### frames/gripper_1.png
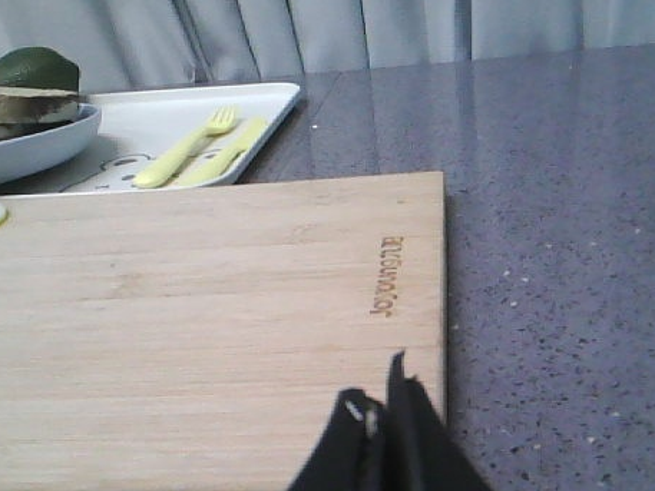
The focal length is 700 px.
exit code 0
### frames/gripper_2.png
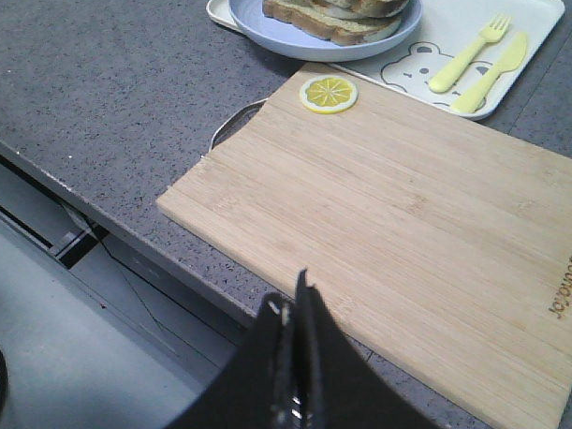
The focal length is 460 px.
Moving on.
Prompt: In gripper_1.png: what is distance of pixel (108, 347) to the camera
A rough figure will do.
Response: The camera is 28 cm from pixel (108, 347).

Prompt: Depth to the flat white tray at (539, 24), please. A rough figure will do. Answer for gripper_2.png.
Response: 54 cm, roughly.

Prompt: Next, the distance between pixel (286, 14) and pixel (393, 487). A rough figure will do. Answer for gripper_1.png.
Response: The distance is about 71 cm.

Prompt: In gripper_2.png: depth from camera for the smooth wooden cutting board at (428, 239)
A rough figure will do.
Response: About 36 cm.

